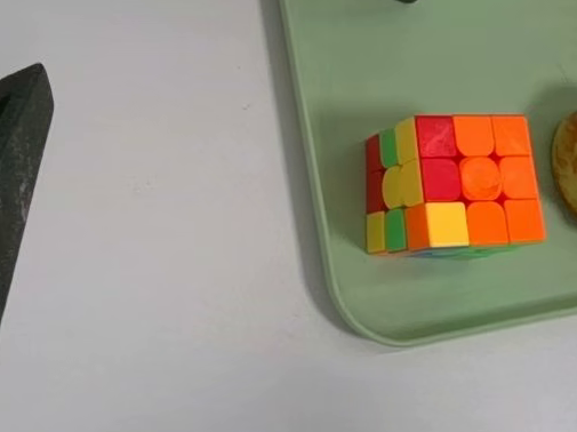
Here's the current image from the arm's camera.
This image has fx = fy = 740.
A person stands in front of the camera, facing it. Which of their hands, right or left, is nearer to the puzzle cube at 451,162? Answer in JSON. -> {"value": "left"}
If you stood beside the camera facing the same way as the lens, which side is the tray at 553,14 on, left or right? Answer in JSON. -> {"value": "right"}
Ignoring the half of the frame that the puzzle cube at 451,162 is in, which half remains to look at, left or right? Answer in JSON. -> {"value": "left"}
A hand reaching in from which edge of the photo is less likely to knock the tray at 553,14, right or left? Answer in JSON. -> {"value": "left"}
